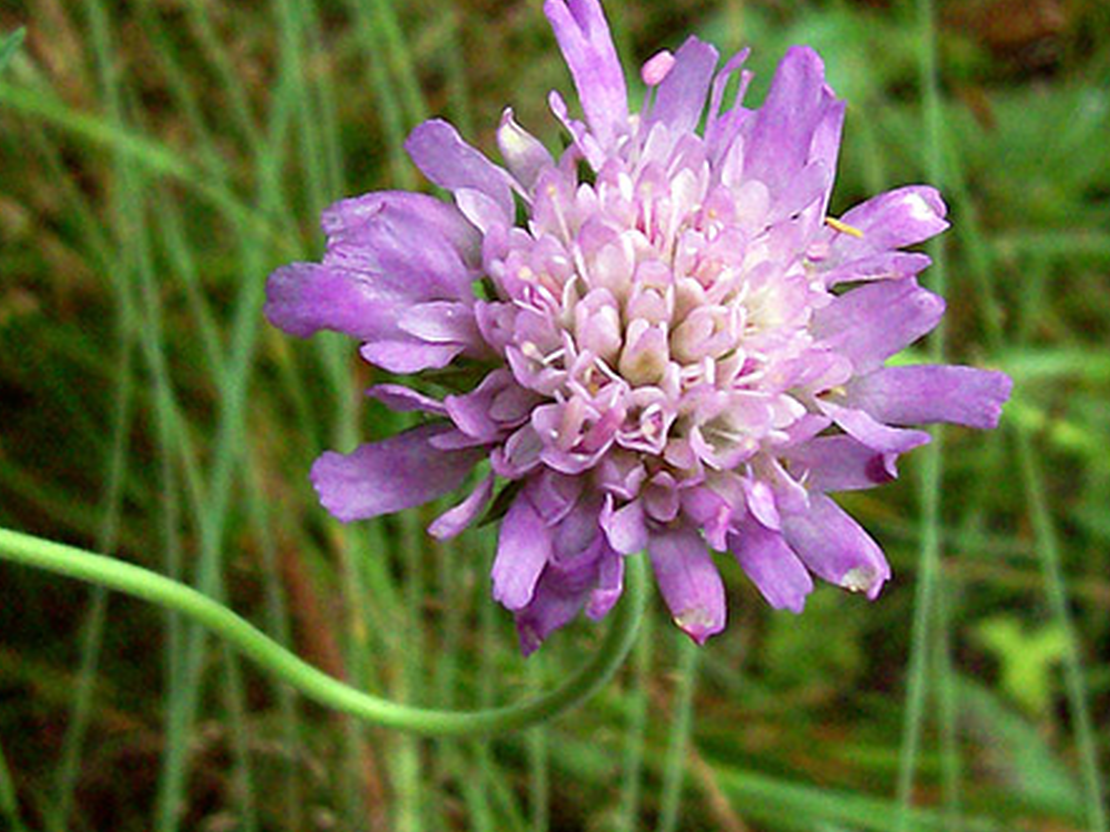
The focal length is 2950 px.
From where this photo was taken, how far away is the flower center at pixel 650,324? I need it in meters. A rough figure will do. Approximately 0.14 meters
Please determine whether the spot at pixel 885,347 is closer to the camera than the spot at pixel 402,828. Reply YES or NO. YES
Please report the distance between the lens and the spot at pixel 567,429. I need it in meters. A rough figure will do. Approximately 0.14 meters
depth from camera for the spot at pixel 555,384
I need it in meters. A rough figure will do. Approximately 0.14 meters
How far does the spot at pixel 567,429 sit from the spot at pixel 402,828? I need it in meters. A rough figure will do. Approximately 0.06 meters
